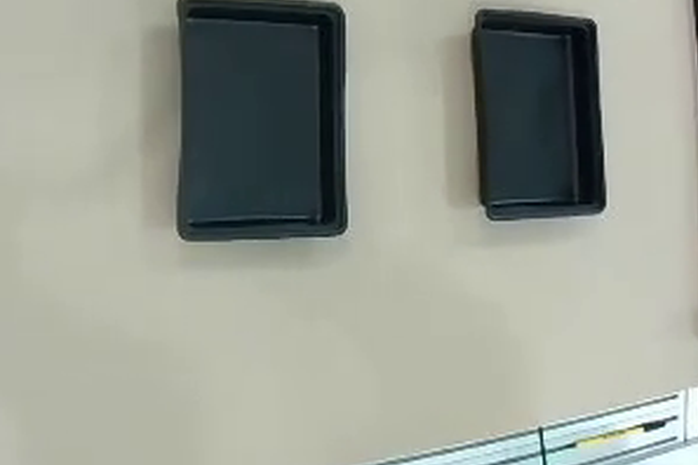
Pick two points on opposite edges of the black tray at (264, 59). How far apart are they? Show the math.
Real span ≈ 13.0 cm
Opposite edges: (182, 116), (341, 116)
Span in the image = 341 - 182 = 159 px
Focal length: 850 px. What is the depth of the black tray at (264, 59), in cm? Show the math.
Depth = focal length × real span / span in the image = 850 × 13.0 / 159 = 69.5 cm
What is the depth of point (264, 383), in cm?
69.9
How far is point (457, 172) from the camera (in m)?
0.756
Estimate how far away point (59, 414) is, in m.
0.632
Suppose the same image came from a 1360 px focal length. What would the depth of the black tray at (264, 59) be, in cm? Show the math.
Depth = focal length × real span / span in the image = 1360 × 13.0 / 159 = 111.2 cm
